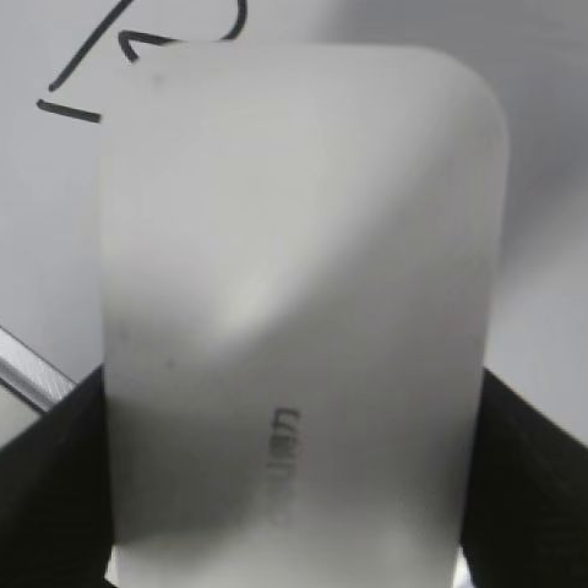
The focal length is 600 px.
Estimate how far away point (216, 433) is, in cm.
9.3
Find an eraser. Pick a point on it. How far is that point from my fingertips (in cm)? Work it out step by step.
Where the fingertips would meet: at (284, 397), depth ≈ 12.1 cm
Eraser: at (300, 308), depth ≈ 8.8 cm
Ahead = object depth - fingertip depth = 8.8 - 12.1 = -3.3 cm
Right of the fingertips ≈ 0.3 cm
Down from the fingertips ≈ -2.0 cm
Total distance = √(ahead² + right² + down²) = √((-3.3)² + 0.3² + (-2.0)²) = 3.9 cm
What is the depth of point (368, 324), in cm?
8.9
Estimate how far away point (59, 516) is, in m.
0.079
